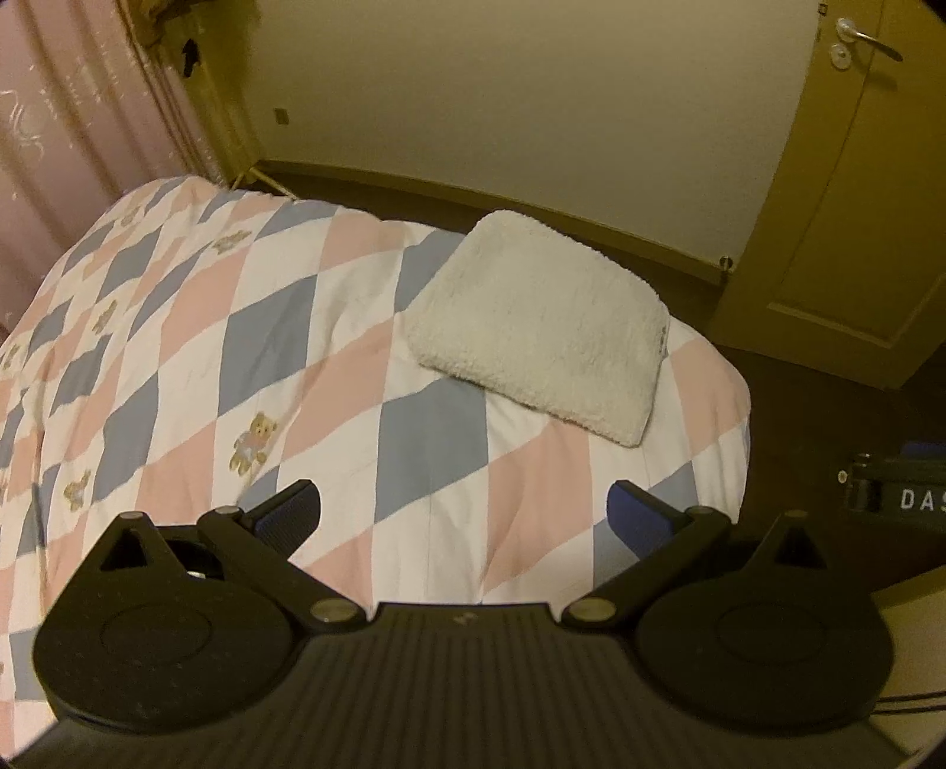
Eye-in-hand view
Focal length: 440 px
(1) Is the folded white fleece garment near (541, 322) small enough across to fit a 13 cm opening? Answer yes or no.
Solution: no
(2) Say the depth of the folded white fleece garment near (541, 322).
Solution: 47.3 cm
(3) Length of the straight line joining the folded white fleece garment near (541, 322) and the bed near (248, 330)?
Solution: 37.9 cm
